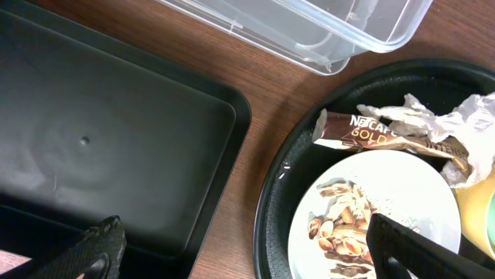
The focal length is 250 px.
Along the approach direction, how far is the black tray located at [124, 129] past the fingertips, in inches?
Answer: I'd say 5.8in.
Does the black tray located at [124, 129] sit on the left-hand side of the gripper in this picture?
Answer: yes
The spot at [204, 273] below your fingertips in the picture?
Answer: Yes.
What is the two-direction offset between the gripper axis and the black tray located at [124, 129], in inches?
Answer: Move the gripper 4.6in left and 0.9in down.
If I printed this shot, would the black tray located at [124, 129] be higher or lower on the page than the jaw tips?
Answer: In the shot, the black tray located at [124, 129] appears higher than the jaw tips.
